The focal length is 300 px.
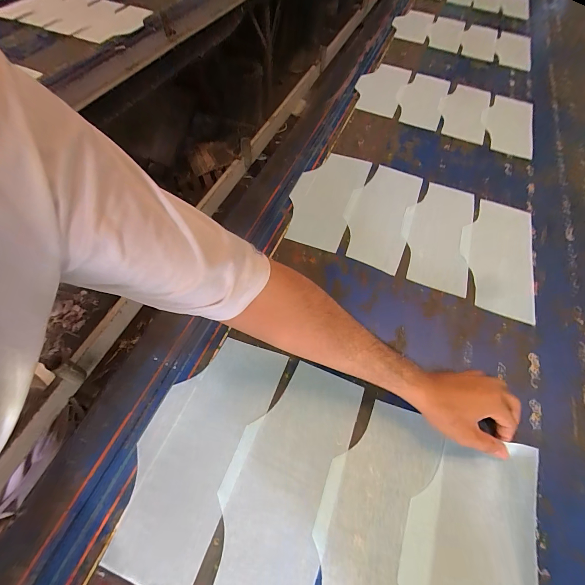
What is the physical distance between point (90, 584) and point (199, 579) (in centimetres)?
11.3

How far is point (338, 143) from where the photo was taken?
73.9 centimetres

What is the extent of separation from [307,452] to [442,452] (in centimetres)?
17.8

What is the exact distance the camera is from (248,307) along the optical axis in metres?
0.32

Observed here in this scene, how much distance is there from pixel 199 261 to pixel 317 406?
27.0cm

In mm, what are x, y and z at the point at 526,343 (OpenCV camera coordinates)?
(379, 83, 484)

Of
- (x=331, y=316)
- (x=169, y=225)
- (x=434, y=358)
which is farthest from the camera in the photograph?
(x=434, y=358)

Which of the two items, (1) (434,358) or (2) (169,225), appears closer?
(2) (169,225)

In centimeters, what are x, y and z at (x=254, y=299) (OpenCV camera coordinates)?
(-4.1, 0.8, 31.6)

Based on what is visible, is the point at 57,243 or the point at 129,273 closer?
the point at 57,243

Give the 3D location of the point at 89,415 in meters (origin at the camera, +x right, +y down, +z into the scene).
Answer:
(-0.271, 0.164, 0.399)

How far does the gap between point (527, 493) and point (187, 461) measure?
41.0cm

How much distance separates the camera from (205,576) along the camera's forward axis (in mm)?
323

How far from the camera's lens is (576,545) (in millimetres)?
355

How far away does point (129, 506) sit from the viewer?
0.35 m

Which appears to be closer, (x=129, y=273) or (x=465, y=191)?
(x=129, y=273)

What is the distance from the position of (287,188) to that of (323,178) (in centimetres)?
9.0

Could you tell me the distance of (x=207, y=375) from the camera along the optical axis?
1.413 ft

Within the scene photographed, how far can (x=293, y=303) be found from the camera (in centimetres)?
32.4

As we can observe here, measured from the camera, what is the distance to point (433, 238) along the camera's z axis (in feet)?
1.90

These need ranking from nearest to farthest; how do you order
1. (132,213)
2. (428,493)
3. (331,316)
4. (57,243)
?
1. (57,243)
2. (132,213)
3. (331,316)
4. (428,493)

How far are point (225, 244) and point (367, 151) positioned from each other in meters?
0.59

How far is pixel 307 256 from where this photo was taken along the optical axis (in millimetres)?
557
